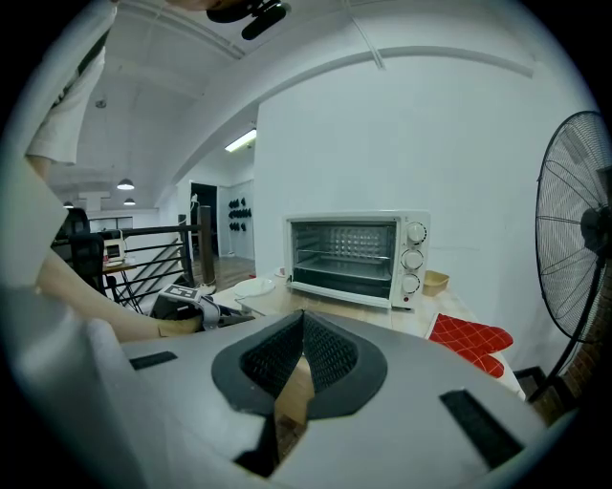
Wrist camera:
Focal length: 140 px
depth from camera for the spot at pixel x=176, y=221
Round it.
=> Roughly 3.1 metres.
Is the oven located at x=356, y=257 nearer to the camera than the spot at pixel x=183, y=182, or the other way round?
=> The oven located at x=356, y=257, I think.
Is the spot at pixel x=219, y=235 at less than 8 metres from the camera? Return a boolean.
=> true
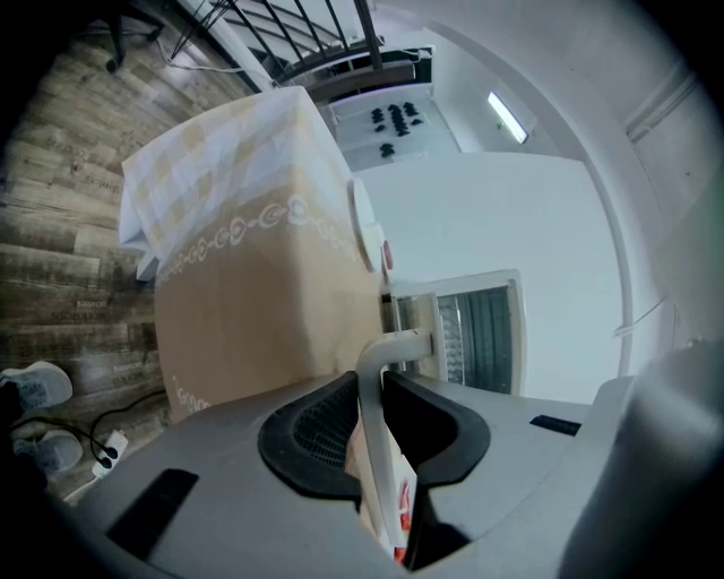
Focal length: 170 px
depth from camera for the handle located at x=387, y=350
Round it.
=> Roughly 0.1 metres.
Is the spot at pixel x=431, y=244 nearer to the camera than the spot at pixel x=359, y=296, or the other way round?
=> The spot at pixel x=359, y=296, I think.
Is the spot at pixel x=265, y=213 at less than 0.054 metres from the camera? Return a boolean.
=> false
